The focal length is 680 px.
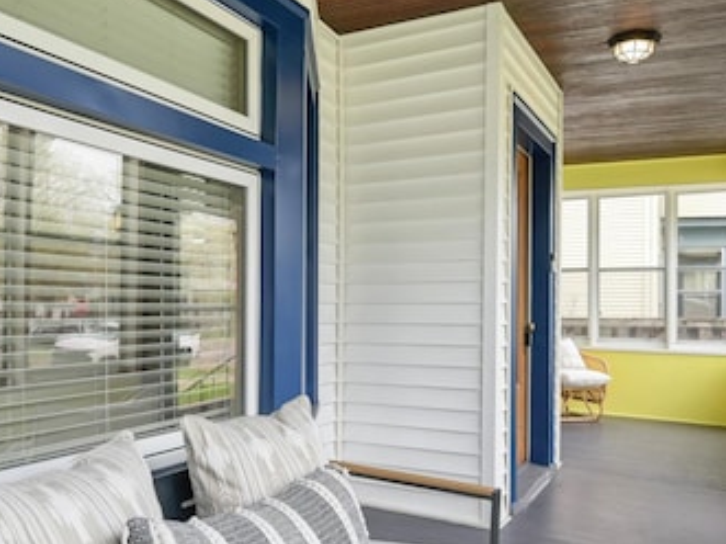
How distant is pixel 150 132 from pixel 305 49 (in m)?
1.06

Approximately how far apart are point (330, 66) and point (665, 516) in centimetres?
337

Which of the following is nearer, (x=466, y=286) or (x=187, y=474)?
(x=187, y=474)

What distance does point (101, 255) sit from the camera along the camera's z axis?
80.0 inches

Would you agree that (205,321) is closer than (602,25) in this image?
Yes

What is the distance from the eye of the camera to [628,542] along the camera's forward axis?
355 cm

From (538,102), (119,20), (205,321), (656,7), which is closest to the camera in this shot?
(119,20)

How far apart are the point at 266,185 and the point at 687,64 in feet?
11.1

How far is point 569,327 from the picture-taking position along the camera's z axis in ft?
26.6

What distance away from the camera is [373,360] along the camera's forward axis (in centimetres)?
403

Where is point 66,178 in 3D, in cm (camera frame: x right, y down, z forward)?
(-84, -26, 192)

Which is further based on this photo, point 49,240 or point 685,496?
point 685,496

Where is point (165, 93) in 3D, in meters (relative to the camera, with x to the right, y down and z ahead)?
(-0.64, -0.57, 2.22)

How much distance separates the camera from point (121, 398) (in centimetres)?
211

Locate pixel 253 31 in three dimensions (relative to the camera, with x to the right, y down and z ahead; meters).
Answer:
(-0.44, -0.94, 2.73)

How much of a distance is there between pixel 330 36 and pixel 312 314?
1717 mm

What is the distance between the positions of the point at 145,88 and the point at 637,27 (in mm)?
3081

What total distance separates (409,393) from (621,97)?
121 inches

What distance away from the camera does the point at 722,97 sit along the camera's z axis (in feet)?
17.6

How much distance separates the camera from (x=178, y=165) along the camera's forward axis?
7.62 feet

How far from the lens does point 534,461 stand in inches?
203

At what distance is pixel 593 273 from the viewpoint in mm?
7960

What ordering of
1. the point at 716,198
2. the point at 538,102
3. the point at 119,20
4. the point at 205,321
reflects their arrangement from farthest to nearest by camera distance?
the point at 716,198, the point at 538,102, the point at 205,321, the point at 119,20
